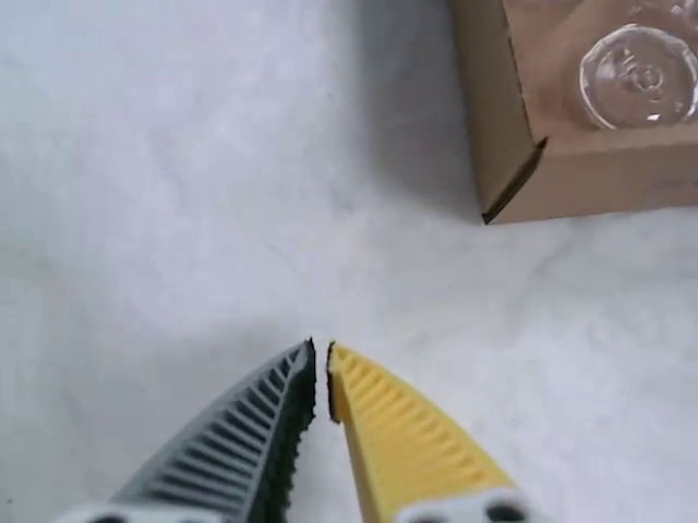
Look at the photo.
**The cardboard box @ <513, 163> is further than the spot at pixel <260, 470> by how much? Measure in centimeters. Round it. Format: JSON**
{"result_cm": 5}

**I'm wondering how far the spot at pixel <335, 303> is from the cardboard box @ <513, 163>. Measure in centimeters. Round it. Format: JSON**
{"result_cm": 8}

**The spot at pixel <335, 303> closer than 27cm to the lens? Format: JSON**
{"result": true}

**The spot at pixel <612, 398>: more than 9.5cm from the lens or not? Format: JSON**
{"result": true}

**Estimate depth: the spot at pixel <232, 59>. Measure in centimeters. Round it. Format: JSON**
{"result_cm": 21}

**Tell me the distance between the camera and the spot at pixel <155, 41>. Measure in centimeters. Round it. Format: JSON**
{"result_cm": 21}

**Does the gap between the lens and the spot at pixel <221, 80> exceed 40cm? Format: JSON**
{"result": false}

**What's the 3D distance the spot at pixel <232, 59> to the spot at pixel <260, 470>? Measure in centimeters. Round it. Format: JSON**
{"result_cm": 17}

